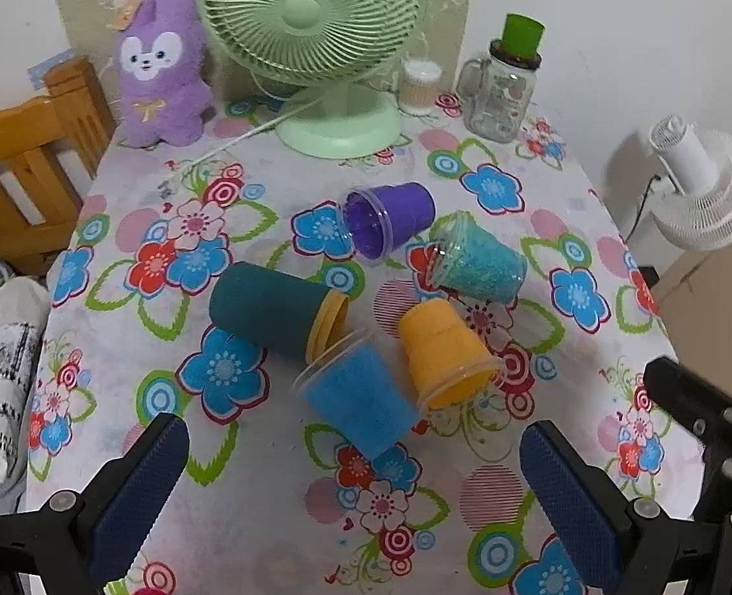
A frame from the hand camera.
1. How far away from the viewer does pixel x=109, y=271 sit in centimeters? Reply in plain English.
Estimated at 37.6 centimetres.
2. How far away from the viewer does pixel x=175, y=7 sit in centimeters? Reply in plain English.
Estimated at 36.6 centimetres.
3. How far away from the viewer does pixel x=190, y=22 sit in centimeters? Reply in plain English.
Estimated at 38.1 centimetres.
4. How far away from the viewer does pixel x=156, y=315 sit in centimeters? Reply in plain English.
Estimated at 35.4 centimetres.
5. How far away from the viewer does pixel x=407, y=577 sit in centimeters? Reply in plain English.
Estimated at 25.5 centimetres.
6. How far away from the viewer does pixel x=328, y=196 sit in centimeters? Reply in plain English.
Estimated at 44.8 centimetres.
